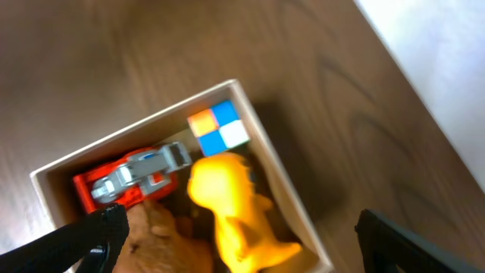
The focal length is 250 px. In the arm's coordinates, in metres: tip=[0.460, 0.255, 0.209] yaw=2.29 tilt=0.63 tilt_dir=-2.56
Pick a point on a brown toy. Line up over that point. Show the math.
Brown toy: pixel (159, 251)
Where the gripper would land: (225, 201)
Error right in the picture ≈ -0.055 m
Error up in the picture ≈ -0.040 m
Picture right, in the arm's axes = (cos(yaw), sin(yaw)) = (cos(2.29), sin(2.29)) = (-0.659, 0.752)
Picture up, in the arm's axes = (-sin(yaw), cos(yaw)) = (-0.752, -0.659)
Move = error right × picture right + error up × picture up = -0.055 × (-0.659, 0.752) + (-0.040) × (-0.752, -0.659) = (0.066, -0.015) m
New position = tip + move = (0.460, 0.255) + (0.066, -0.015) = (0.526, 0.240) m
Distance to move = √(0.066² + (-0.015)²) = 0.068 m
Already lined up (within 0.02 m)? 0.068 ≥ 0.02, so no
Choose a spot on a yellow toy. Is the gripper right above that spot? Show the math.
Yellow toy: pixel (221, 188)
Where the gripper would land: (225, 201)
Error right in the picture ≈ -0.004 m
Error up in the picture ≈ 0.013 m
Picture right, in the arm's axes = (cos(yaw), sin(yaw)) = (cos(2.29), sin(2.29)) = (-0.659, 0.752)
Picture up, in the arm's axes = (-sin(yaw), cos(yaw)) = (-0.752, -0.659)
Move = error right × picture right + error up × picture up = -0.004 × (-0.659, 0.752) + 0.013 × (-0.752, -0.659) = (-0.007, -0.012) m
New position = tip + move = (0.460, 0.255) + (-0.007, -0.012) = (0.453, 0.243) m
Distance to move = √((-0.007)² + (-0.012)²) = 0.014 m
Lined up (within 0.02 m)? 0.014 < 0.02, so yes
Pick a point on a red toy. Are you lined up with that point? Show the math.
Red toy: pixel (132, 196)
Where the gripper would land: (225, 201)
Error right in the picture ≈ -0.087 m
Error up in the picture ≈ 0.004 m
Picture right, in the arm's axes = (cos(yaw), sin(yaw)) = (cos(2.29), sin(2.29)) = (-0.659, 0.752)
Picture up, in the arm's axes = (-sin(yaw), cos(yaw)) = (-0.752, -0.659)
Move = error right × picture right + error up × picture up = -0.087 × (-0.659, 0.752) + 0.004 × (-0.752, -0.659) = (0.054, -0.068) m
New position = tip + move = (0.460, 0.255) + (0.054, -0.068) = (0.514, 0.187) m
Distance to move = √(0.054² + (-0.068)²) = 0.087 m
Lined up (within 0.02 m)? 0.087 ≥ 0.02, so no
